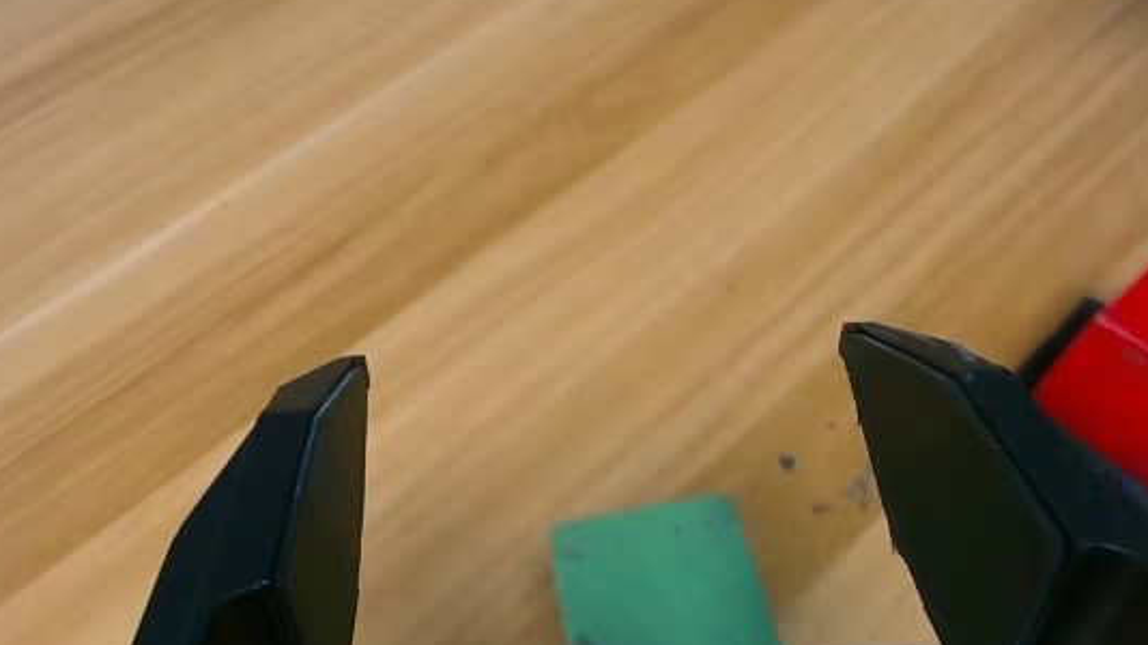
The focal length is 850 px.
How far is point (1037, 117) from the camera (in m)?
0.285
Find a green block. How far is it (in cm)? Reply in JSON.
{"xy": [656, 594], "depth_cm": 16.6}
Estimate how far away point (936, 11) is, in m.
0.322
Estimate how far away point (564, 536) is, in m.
0.175
